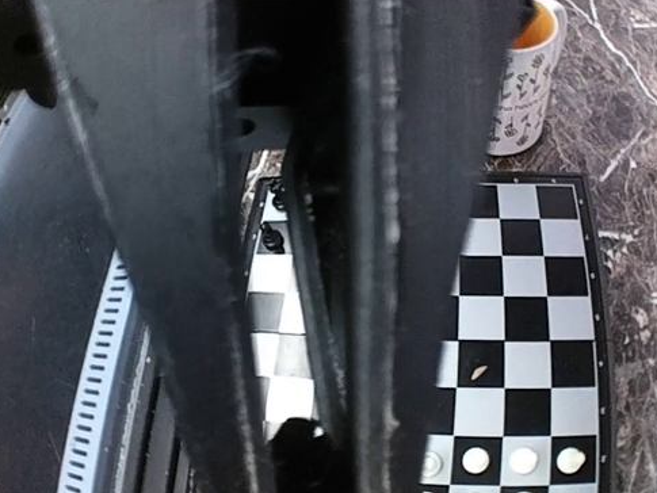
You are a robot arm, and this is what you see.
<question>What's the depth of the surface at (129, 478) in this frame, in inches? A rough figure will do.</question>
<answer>12</answer>
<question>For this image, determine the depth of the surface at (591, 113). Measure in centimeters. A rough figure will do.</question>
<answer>38</answer>
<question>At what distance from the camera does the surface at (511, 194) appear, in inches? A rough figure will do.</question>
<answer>13</answer>
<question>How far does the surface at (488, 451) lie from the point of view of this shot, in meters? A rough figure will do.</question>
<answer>0.26</answer>
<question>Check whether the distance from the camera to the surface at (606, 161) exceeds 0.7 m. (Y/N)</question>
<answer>N</answer>
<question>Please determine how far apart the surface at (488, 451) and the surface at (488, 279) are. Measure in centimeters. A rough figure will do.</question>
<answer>12</answer>
